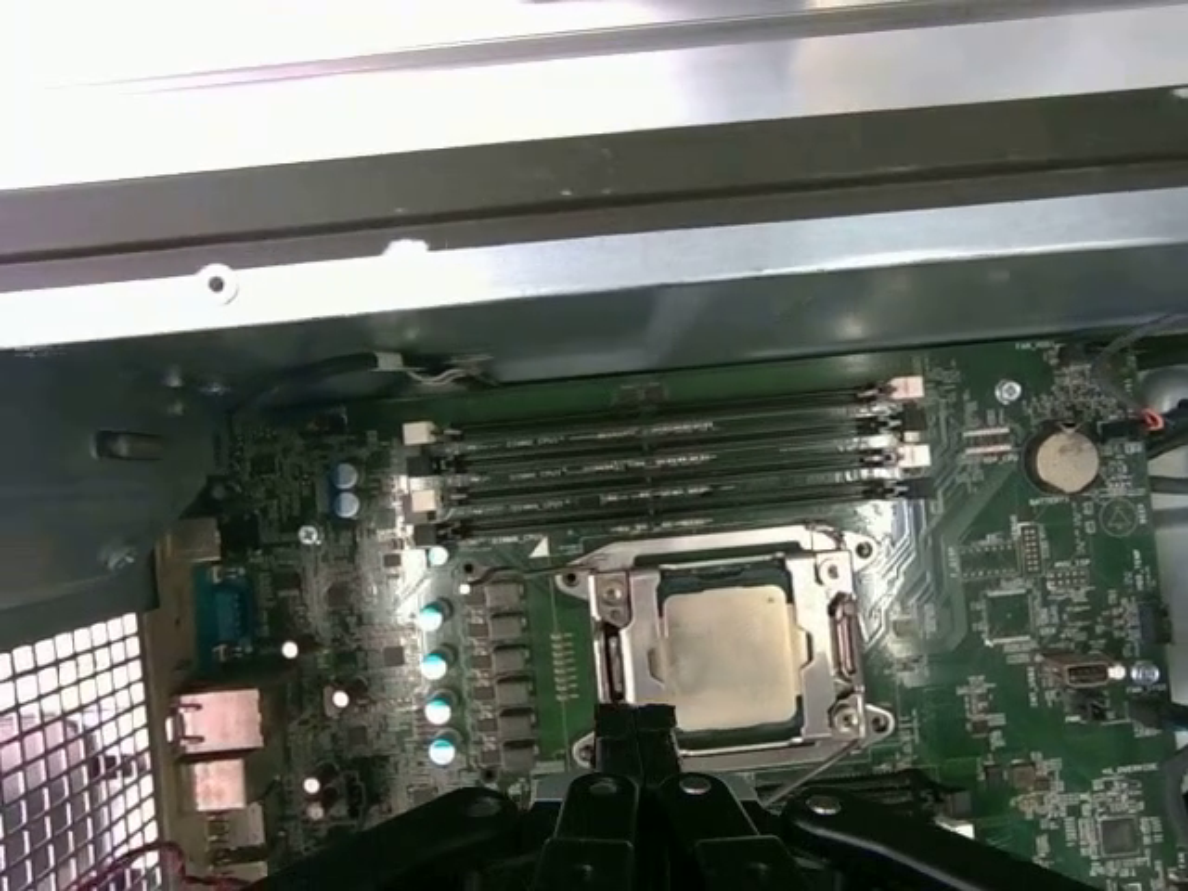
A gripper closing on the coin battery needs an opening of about 1 inch.
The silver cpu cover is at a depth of 9 inches.
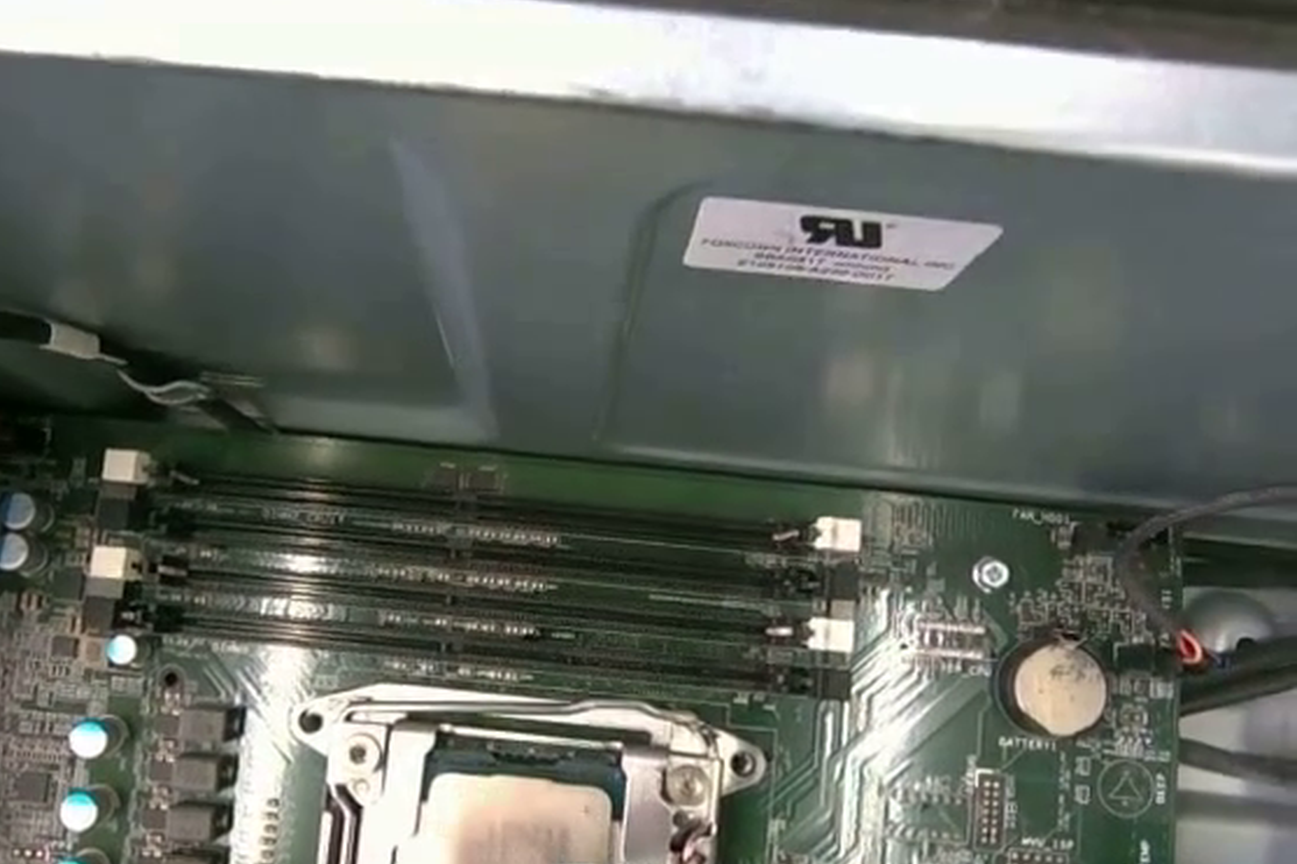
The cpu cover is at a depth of 8 inches.
